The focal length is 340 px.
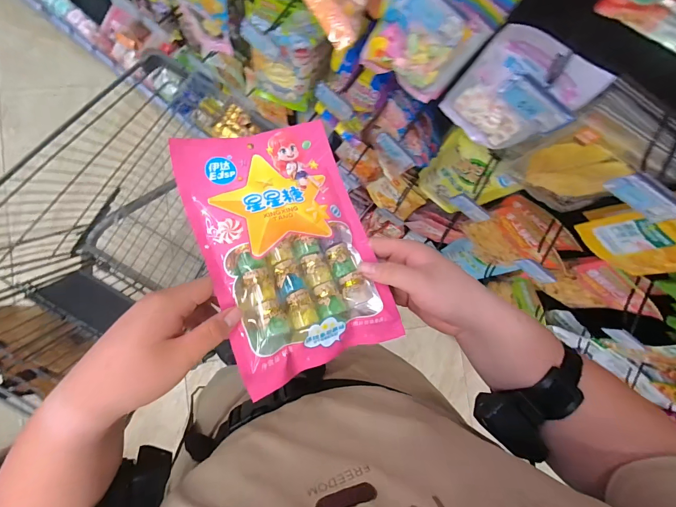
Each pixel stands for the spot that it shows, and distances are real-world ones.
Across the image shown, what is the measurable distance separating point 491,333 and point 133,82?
0.836 m

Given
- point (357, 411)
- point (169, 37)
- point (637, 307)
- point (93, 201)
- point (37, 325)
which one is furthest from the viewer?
point (169, 37)

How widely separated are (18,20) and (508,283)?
2108 mm

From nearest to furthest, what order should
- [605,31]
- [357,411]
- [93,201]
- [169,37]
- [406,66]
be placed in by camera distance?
[357,411] → [605,31] → [406,66] → [93,201] → [169,37]

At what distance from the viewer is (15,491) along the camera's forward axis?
224mm

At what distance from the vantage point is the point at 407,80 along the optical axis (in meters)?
0.615

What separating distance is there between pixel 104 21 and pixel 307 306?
1485mm

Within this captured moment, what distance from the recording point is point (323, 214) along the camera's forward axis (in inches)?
14.09

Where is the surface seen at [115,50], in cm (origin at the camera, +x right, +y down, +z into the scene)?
(-80.8, -73.5, 120.6)

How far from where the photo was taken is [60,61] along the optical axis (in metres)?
1.354

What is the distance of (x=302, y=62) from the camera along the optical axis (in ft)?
2.564

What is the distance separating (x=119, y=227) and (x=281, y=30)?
70.0 centimetres

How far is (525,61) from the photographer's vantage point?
0.495 m

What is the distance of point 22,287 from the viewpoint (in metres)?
0.728

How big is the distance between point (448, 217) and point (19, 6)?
180.8 cm

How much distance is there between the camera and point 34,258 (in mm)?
810

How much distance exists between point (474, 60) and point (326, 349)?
0.503 metres

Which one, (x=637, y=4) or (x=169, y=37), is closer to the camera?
(x=637, y=4)

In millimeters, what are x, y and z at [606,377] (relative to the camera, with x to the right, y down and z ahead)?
(254, 118, 336)

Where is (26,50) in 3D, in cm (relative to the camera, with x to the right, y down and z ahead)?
(-124.3, -80.7, 131.0)

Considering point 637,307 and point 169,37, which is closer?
point 637,307

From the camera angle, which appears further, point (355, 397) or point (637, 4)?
point (637, 4)

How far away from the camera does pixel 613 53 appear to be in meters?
0.486
